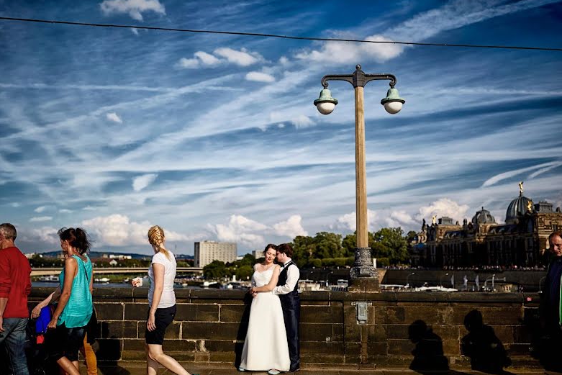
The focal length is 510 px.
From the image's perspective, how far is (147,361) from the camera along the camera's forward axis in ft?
20.4

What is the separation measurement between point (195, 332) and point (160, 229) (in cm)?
311

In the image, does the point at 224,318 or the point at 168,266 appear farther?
the point at 224,318

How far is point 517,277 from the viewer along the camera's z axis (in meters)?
61.7

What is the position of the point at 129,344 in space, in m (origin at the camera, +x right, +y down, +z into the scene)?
(-2.56, 2.65, 8.60)

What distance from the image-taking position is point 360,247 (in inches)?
352

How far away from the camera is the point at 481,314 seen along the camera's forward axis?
8512mm

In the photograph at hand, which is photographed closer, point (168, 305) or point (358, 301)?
point (168, 305)

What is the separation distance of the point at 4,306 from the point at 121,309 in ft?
11.1

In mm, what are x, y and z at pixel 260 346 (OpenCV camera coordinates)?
(-321, 2449, 7832)

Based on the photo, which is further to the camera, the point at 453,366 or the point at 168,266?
the point at 453,366

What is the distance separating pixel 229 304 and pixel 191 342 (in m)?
0.90

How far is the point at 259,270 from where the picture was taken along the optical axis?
25.8 feet

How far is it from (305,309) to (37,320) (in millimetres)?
4149

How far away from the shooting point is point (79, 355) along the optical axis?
27.9ft

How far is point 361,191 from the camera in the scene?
29.6 feet

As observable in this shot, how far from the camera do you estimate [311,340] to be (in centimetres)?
852

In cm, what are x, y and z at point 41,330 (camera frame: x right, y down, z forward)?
(-293, 175, 626)

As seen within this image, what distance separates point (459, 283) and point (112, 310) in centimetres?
7707

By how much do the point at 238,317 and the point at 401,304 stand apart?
2769mm

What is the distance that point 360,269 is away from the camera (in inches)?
343
